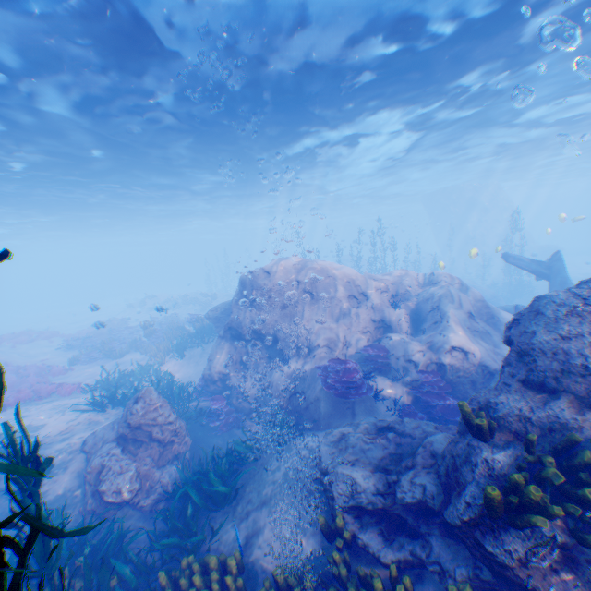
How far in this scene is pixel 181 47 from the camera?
374 inches

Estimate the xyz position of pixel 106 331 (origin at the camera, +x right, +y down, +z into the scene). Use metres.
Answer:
(-16.50, 3.11, 25.81)

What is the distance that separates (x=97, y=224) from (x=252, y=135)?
34.4m

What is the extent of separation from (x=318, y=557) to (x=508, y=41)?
1711 cm

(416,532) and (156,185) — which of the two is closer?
(416,532)

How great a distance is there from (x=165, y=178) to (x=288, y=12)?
58.4 ft

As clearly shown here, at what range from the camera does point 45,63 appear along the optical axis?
31.2 ft

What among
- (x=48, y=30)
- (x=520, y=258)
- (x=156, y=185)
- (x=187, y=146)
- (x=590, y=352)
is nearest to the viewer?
(x=590, y=352)

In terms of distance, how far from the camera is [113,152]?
1716 centimetres

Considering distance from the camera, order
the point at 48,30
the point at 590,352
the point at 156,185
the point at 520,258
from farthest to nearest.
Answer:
the point at 156,185, the point at 520,258, the point at 48,30, the point at 590,352

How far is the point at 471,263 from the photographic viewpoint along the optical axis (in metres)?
42.0

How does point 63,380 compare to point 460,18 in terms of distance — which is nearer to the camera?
point 460,18

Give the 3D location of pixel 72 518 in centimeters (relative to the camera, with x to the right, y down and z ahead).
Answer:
(-579, 579, 768)

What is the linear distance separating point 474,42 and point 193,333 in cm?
1983

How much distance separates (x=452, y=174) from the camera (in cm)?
3488

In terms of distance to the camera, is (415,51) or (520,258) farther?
(520,258)

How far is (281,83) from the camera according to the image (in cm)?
1216

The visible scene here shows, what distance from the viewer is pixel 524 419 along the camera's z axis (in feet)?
15.2

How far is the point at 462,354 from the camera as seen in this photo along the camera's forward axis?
9.36 meters

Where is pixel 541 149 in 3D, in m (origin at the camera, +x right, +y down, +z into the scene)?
(23.03, -13.70, 27.66)

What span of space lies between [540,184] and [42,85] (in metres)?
67.4

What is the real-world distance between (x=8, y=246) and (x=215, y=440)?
64.3 meters

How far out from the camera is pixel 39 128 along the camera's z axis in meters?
13.5
